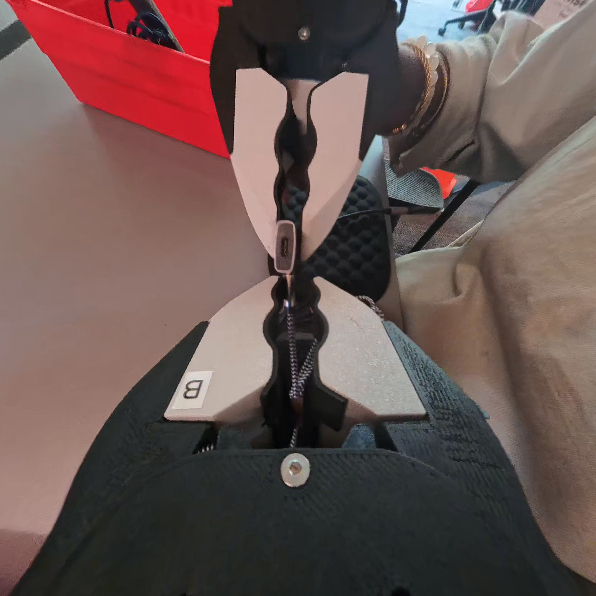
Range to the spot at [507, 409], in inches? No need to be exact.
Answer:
That's 7 in.
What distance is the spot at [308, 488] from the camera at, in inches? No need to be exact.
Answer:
The spot at [308, 488] sits about 2 in away.
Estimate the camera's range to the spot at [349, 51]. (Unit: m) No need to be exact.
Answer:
0.12 m from the camera.
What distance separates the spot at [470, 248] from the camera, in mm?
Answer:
Estimated at 233 mm.
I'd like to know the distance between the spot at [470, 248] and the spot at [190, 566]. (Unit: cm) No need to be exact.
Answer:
I'd say 28 cm.
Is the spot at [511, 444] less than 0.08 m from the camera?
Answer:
no
